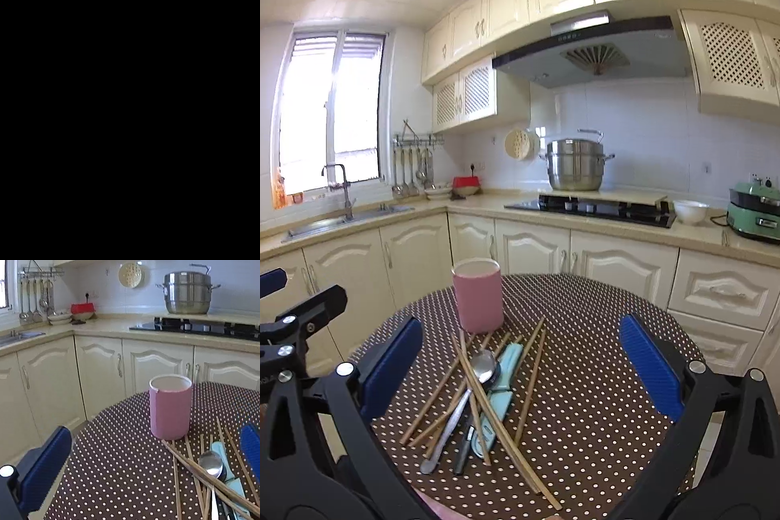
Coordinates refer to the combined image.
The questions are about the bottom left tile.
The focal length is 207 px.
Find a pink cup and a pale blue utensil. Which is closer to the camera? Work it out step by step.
Pink cup: at (170, 406), depth ≈ 36.6 cm
Pale blue utensil: at (234, 486), depth ≈ 25.5 cm
Depths: 25.5 < 36.6
Closer: pale blue utensil
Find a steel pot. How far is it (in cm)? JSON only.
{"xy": [187, 291], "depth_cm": 107.7}
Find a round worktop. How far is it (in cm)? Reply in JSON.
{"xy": [120, 480], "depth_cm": 29.3}
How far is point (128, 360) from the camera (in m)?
1.137
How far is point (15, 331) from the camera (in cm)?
128.4
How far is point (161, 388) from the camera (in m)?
0.423
